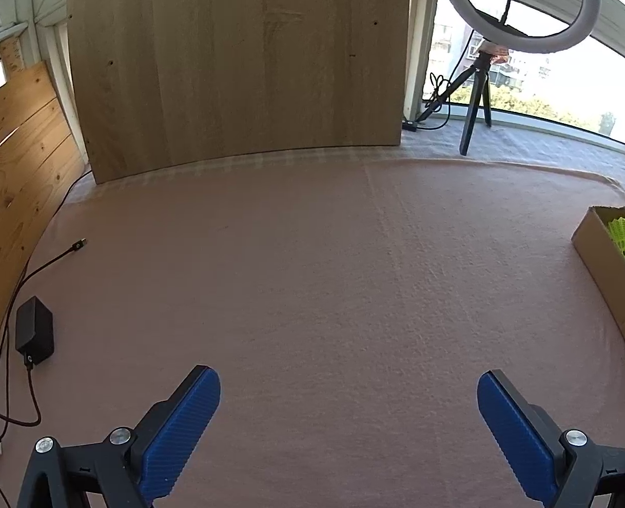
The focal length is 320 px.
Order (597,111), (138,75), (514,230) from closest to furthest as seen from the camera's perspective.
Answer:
(514,230) → (138,75) → (597,111)

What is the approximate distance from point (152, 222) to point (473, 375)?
416 millimetres

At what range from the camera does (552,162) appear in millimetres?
491

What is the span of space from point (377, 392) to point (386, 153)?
1.215 feet

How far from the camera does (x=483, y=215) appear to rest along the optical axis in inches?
14.62

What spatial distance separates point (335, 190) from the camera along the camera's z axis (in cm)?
40.9

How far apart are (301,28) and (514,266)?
429 mm

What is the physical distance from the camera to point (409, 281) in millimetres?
305

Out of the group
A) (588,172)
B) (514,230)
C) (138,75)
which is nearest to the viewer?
(514,230)

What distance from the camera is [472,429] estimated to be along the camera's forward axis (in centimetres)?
20.1

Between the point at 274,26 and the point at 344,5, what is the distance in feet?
0.339

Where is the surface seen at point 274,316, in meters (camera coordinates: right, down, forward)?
(-0.036, 0.057, 0.286)

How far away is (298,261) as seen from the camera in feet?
1.081

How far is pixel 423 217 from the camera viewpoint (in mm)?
369

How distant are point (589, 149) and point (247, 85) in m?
0.842

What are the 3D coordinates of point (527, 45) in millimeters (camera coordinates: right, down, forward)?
(331, -352, 341)

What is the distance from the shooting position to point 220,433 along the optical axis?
0.214 m

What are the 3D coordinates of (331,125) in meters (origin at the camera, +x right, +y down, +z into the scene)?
(0.026, -0.202, 0.470)

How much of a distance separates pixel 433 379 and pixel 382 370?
45 millimetres

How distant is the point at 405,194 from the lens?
0.401 meters

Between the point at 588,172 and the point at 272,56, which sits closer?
the point at 272,56

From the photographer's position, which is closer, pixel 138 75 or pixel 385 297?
pixel 385 297

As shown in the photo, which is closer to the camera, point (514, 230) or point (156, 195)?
point (514, 230)
